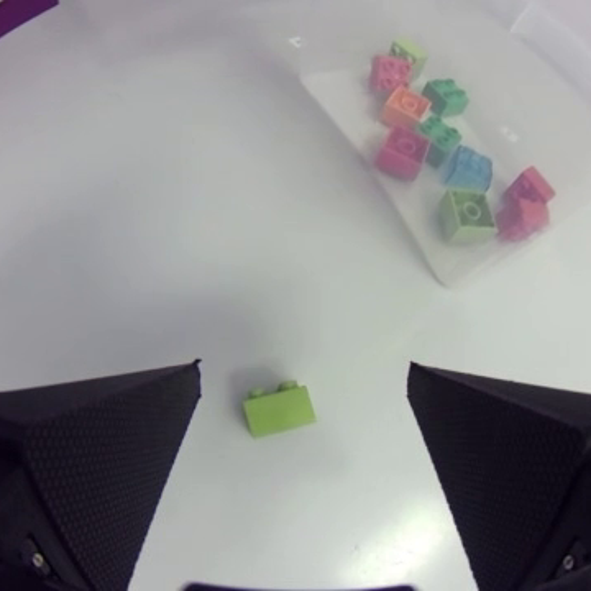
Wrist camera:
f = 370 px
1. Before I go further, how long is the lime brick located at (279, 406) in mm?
about 32 mm
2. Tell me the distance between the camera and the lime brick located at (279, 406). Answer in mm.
about 168 mm
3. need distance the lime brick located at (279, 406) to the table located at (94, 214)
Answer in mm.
about 183 mm
